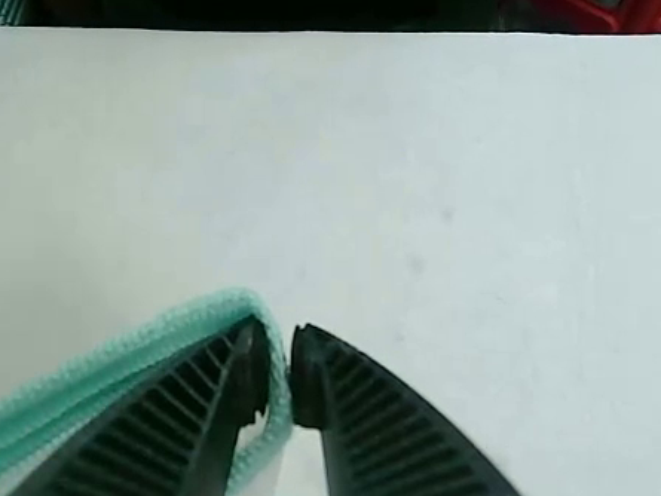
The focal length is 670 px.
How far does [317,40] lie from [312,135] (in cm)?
6.8

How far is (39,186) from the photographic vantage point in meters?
0.370

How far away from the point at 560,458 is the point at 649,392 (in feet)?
0.178

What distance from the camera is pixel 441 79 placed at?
0.394m

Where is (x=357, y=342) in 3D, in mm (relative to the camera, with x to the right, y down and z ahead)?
(13, 47, 333)

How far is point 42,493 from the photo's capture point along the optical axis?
8.8cm

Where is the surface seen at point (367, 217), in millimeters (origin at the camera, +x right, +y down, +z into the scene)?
(20, -16, 360)

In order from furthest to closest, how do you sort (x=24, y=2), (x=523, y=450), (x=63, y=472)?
1. (x=24, y=2)
2. (x=523, y=450)
3. (x=63, y=472)

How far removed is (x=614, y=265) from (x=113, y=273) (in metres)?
0.258

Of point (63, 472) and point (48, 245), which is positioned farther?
point (48, 245)

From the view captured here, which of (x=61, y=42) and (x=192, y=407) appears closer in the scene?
(x=192, y=407)

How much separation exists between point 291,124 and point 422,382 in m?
0.163

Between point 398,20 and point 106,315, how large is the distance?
1.742ft

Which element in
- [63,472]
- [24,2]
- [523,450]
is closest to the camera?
[63,472]

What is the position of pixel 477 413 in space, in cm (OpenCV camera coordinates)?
(6.9, 7.8, 31.8)

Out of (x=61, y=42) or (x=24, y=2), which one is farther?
(x=24, y=2)

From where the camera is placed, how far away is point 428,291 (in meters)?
0.342

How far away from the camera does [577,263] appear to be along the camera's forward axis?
1.140 ft

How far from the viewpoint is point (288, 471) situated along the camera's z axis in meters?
0.309

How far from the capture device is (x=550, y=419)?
1.038 ft

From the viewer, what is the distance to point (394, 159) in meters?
0.374

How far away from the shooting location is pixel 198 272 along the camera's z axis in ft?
1.143
